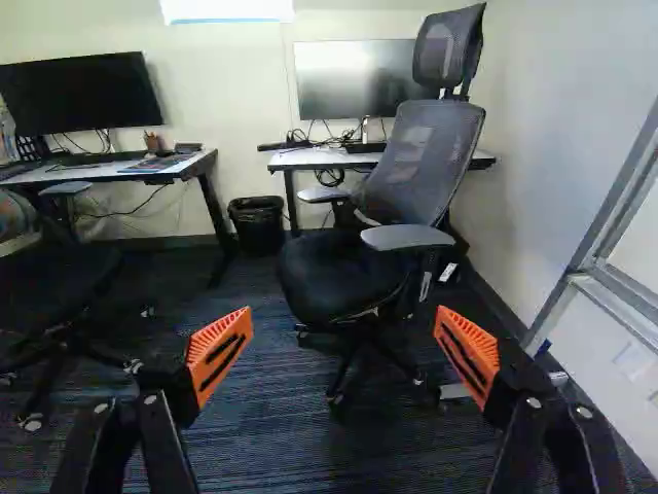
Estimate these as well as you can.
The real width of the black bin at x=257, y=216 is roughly 0.324m.
